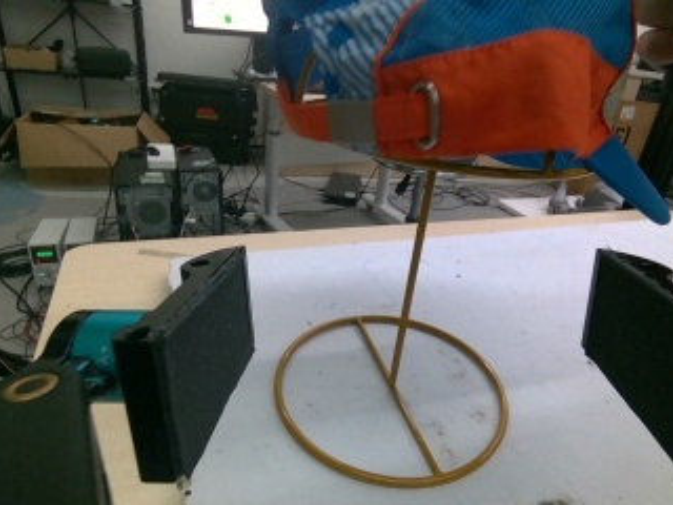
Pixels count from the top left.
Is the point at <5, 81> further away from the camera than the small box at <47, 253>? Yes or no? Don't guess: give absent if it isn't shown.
yes

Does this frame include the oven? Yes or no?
no

